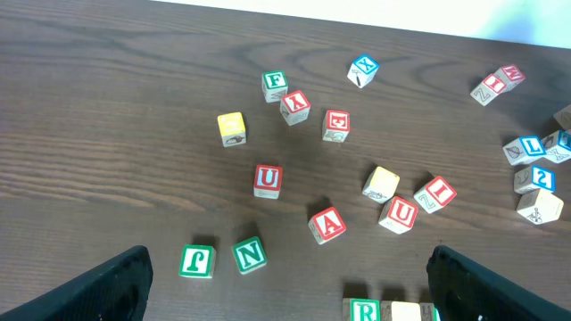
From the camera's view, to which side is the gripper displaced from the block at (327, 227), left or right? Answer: left
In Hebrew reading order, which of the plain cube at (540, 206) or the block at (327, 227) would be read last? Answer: the block
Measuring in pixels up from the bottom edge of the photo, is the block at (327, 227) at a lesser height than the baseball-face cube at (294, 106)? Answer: yes
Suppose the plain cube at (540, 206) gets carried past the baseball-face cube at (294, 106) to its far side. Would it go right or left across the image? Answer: left
